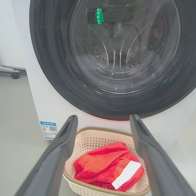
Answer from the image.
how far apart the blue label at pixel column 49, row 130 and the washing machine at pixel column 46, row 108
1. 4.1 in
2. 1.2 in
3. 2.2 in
1.
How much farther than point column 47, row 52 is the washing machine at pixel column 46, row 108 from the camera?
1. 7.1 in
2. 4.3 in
2.
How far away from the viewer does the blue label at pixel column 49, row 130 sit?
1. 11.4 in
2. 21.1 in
2.
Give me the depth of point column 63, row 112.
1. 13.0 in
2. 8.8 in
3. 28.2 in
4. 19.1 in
4.
